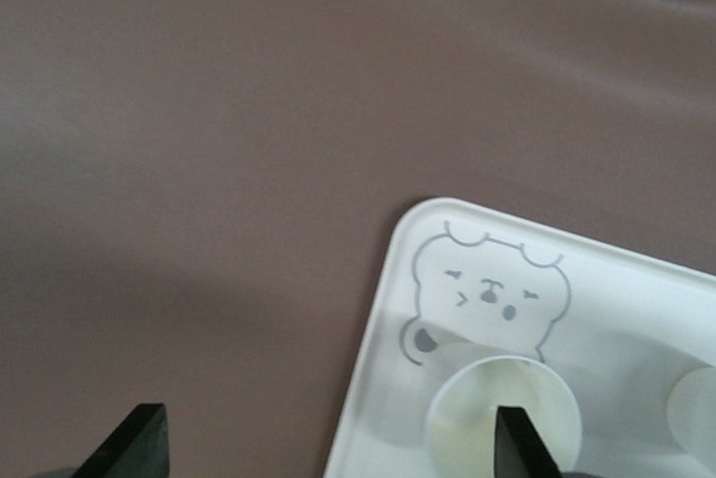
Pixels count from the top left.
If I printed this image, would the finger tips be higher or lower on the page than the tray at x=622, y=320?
lower
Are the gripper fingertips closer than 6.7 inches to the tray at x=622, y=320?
nope
